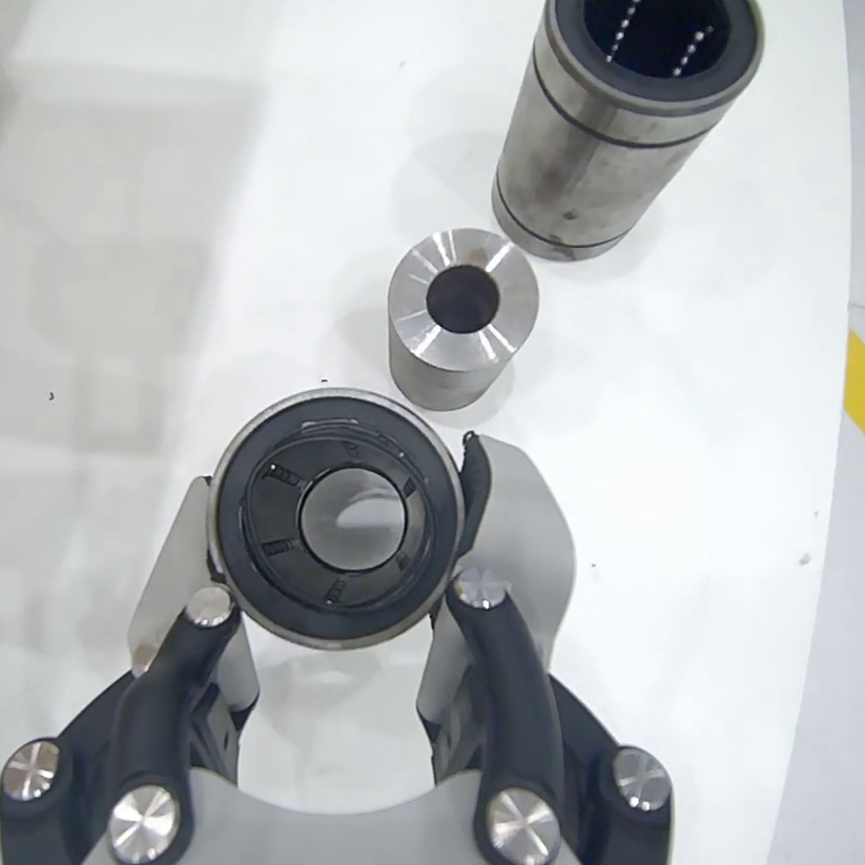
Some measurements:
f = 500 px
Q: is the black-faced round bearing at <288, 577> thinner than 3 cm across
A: No
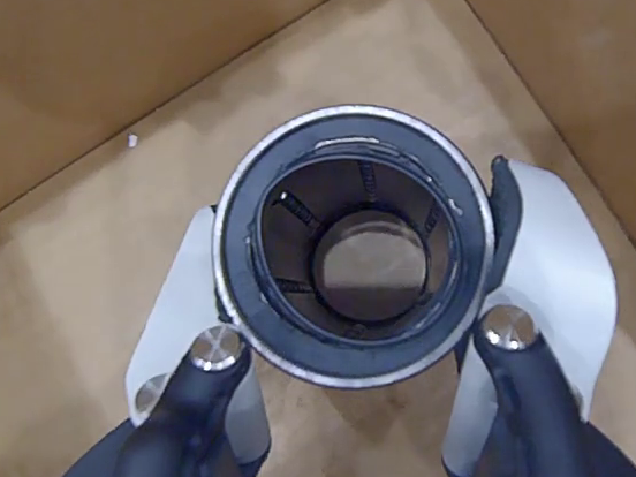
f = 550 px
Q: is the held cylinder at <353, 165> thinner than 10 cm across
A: Yes
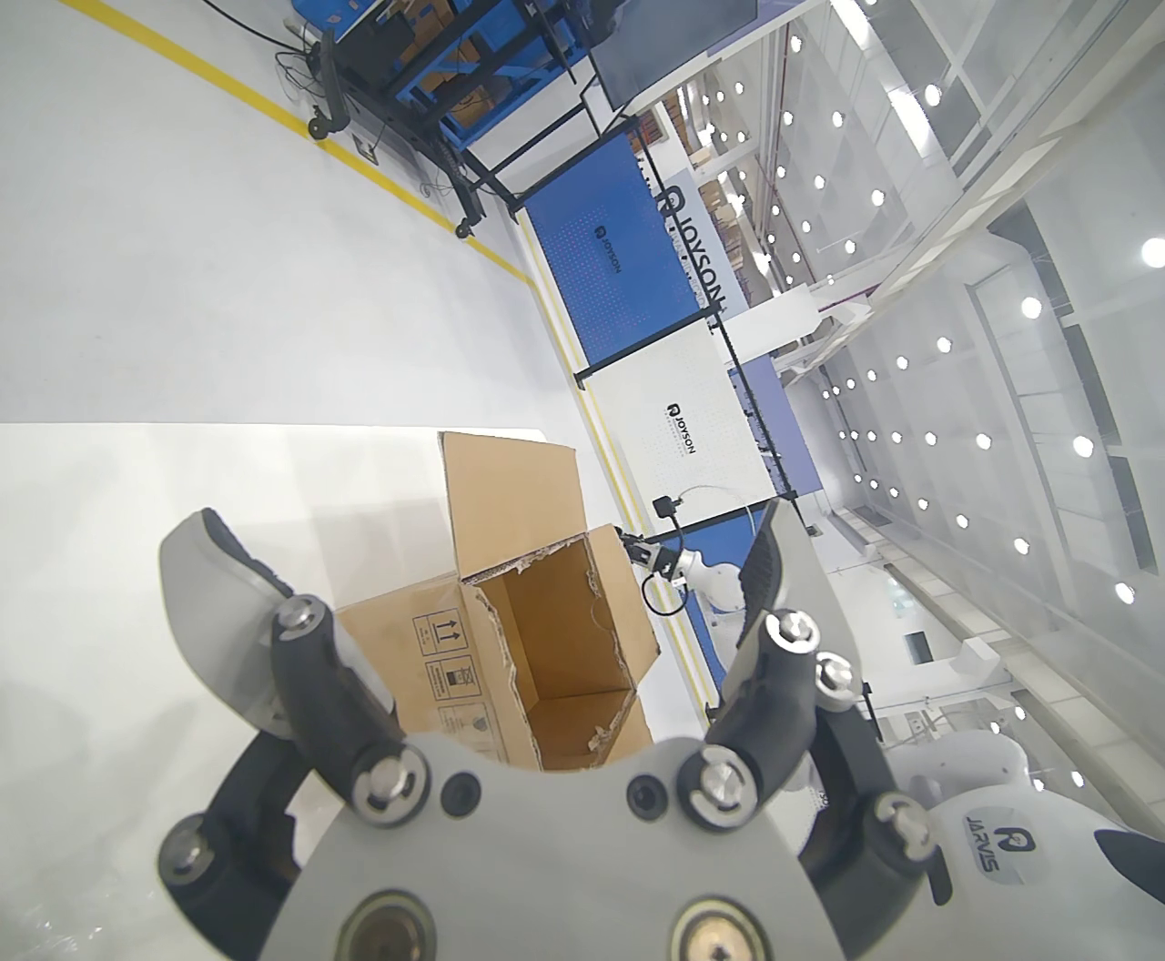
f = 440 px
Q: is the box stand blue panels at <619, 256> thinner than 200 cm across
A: Yes
